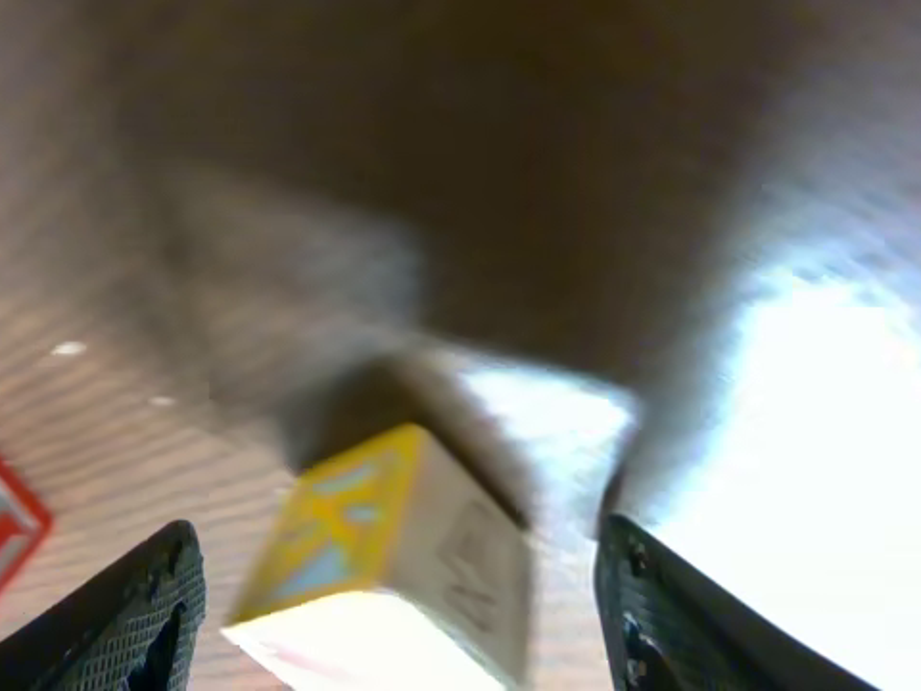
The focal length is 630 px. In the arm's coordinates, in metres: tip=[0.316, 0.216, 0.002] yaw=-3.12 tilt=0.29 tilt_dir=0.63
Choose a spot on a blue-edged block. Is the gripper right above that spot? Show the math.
Blue-edged block: at (394, 557)
Where the gripper would land: (386, 571)
Gap right in the image ≈ 0.003 m
Gap up in the image ≈ 0.018 m
Image right, in the arm's axes = (cos(yaw), sin(yaw)) = (cos(-3.12), sin(-3.12)) = (-1.000, -0.022)
Image up, in the arm's axes = (-sin(yaw), cos(yaw)) = (0.022, -1.000)
Move = gap right * image right + gap up * image up = 0.003 * (-1.000, -0.022) + 0.018 * (0.022, -1.000) = (-0.003, -0.018) m
Target = tip + move = (0.316, 0.216) + (-0.003, -0.018) = (0.313, 0.198) m
Distance to move = sqrt((-0.003)^2 + (-0.018)^2) = 0.018 m
Lined up (within 0.02 m)? 0.018 < 0.02, so yes
